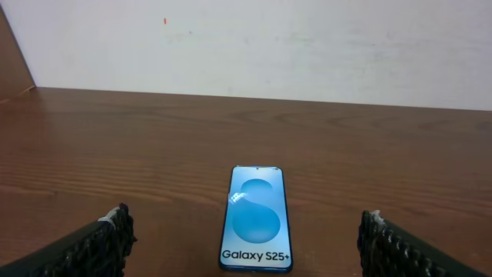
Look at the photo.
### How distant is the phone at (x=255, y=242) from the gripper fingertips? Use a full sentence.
The distance separating the phone at (x=255, y=242) from the fingertips is 7.4 inches.

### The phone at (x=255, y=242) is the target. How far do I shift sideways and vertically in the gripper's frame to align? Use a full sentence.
To center the phone at (x=255, y=242) on the tool axis, the gripper moves 0.3 inches to the right and 5.7 inches down.

